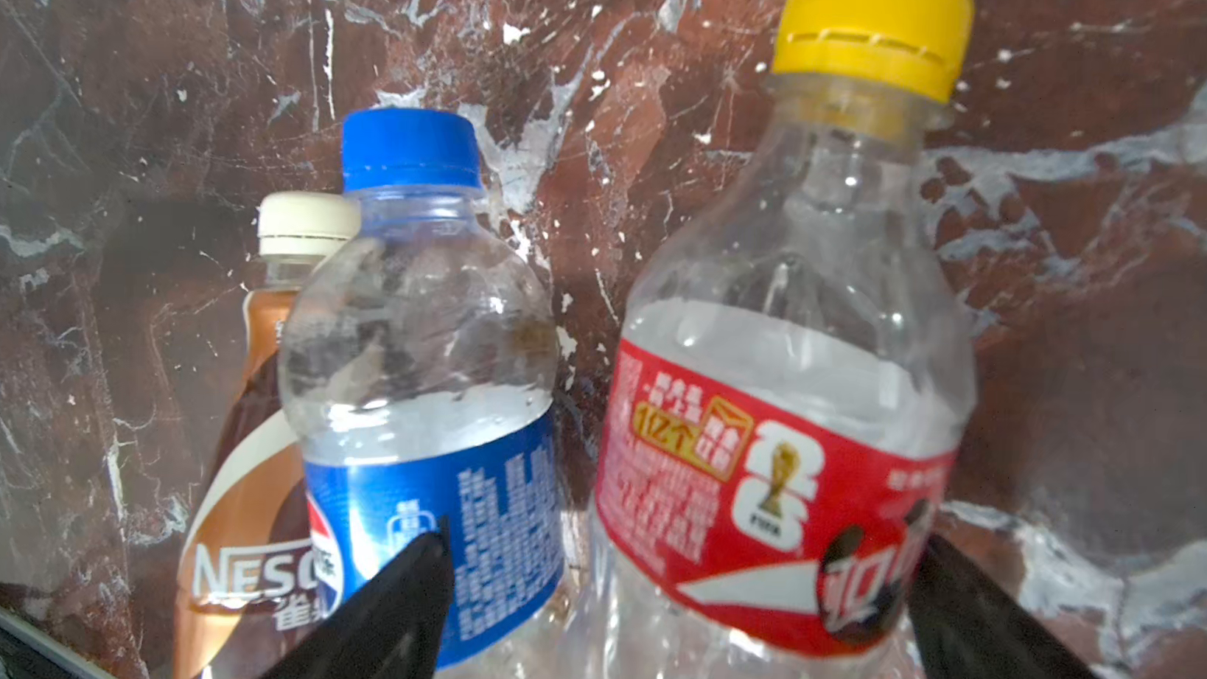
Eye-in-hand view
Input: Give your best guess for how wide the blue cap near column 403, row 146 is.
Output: about 1.6 centimeters
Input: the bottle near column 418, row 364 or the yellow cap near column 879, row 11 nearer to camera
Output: the yellow cap
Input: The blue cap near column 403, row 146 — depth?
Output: about 11.0 centimeters
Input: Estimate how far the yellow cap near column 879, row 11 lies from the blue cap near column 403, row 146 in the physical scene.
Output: about 9.8 centimeters
